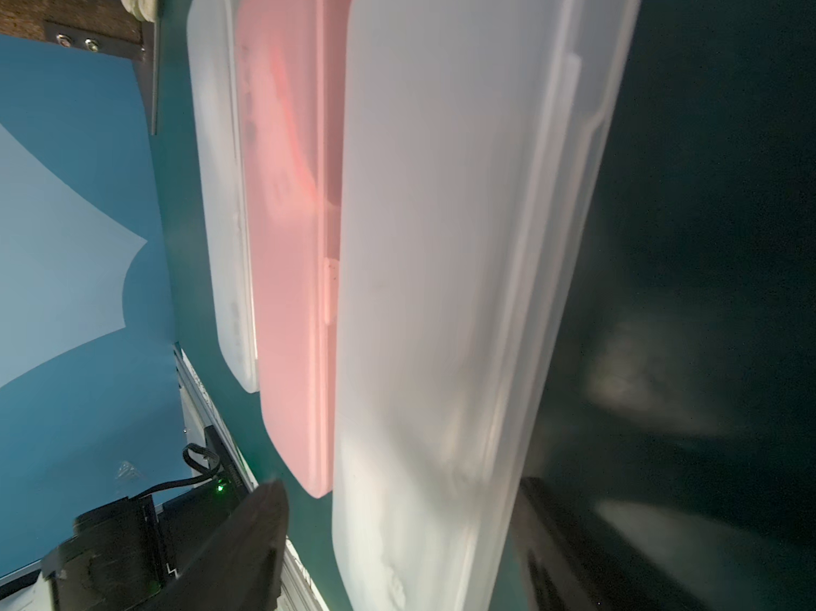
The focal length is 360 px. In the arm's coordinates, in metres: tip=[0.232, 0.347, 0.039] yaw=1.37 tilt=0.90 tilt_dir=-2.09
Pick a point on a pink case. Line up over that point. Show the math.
Pink case: pixel (290, 29)
Going straight down, the gripper lands at: (434, 490)
Offset right in the picture ≈ -0.075 m
Offset up in the picture ≈ 0.130 m
Picture right, in the arm's axes = (cos(yaw), sin(yaw)) = (cos(1.37), sin(1.37)) = (0.199, 0.980)
Picture up, in the arm's axes = (-sin(yaw), cos(yaw)) = (-0.980, 0.199)
Move = offset right · picture right + offset up · picture up = -0.075 · (0.199, 0.980) + 0.130 · (-0.980, 0.199) = (-0.142, -0.048) m
Target = tip + move = (0.232, 0.347) + (-0.142, -0.048) = (0.090, 0.299) m
Length of the move = √((-0.142)² + (-0.048)²) = 0.150 m
Lined up before the move (within 0.02 m)? 0.150 ≥ 0.02, so no
